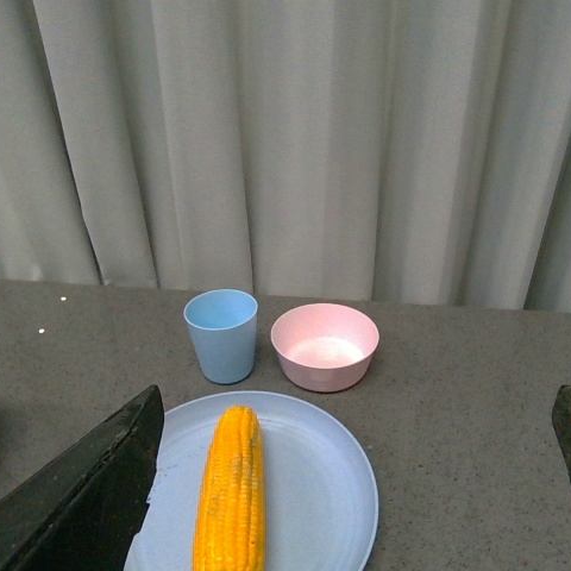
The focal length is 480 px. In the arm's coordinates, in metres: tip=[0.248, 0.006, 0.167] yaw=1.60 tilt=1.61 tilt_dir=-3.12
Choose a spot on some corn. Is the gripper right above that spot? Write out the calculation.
Corn: at (228, 544)
Spot straight below the gripper: below the picture
Error right in the picture: about -0.063 m
Error up in the picture: about 0.112 m
Picture right, in the arm's axes = (cos(yaw), sin(yaw)) = (cos(1.60), sin(1.60)) = (-0.029, 1.000)
Picture up, in the arm's axes = (-sin(yaw), cos(yaw)) = (-1.000, -0.029)
Move = error right * picture right + error up * picture up = -0.063 * (-0.029, 1.000) + 0.112 * (-1.000, -0.029) = (-0.110, -0.066) m
Goal = tip + move = (0.248, 0.006) + (-0.110, -0.066) = (0.138, -0.060) m
Length of the move = sqrt((-0.110)^2 + (-0.066)^2) = 0.128 m
Lined up (within 0.02 m)? 0.128 >= 0.02, so no
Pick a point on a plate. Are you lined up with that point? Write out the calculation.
Plate: at (321, 500)
Spot straight below the gripper: below the picture
Error right in the picture: about -0.002 m
Error up in the picture: about 0.183 m
Picture right, in the arm's axes = (cos(yaw), sin(yaw)) = (cos(1.60), sin(1.60)) = (-0.029, 1.000)
Picture up, in the arm's axes = (-sin(yaw), cos(yaw)) = (-1.000, -0.029)
Move = error right * picture right + error up * picture up = -0.002 * (-0.029, 1.000) + 0.183 * (-1.000, -0.029) = (-0.183, -0.007) m
Goal = tip + move = (0.248, 0.006) + (-0.183, -0.007) = (0.065, -0.001) m
Length of the move = sqrt((-0.183)^2 + (-0.007)^2) = 0.183 m
Lined up (within 0.02 m)? 0.183 >= 0.02, so no
